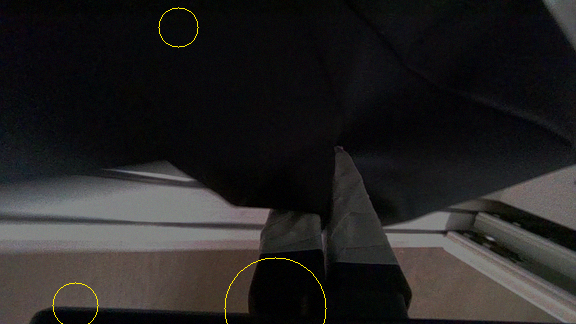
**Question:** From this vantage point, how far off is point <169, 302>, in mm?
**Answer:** 346 mm

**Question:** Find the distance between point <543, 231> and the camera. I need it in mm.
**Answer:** 436 mm

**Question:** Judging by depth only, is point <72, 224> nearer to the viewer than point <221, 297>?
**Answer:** Yes

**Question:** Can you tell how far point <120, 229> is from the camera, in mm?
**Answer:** 246 mm

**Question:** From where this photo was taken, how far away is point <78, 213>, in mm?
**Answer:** 227 mm

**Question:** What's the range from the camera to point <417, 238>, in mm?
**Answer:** 476 mm

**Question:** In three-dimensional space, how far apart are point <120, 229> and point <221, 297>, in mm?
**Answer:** 187 mm

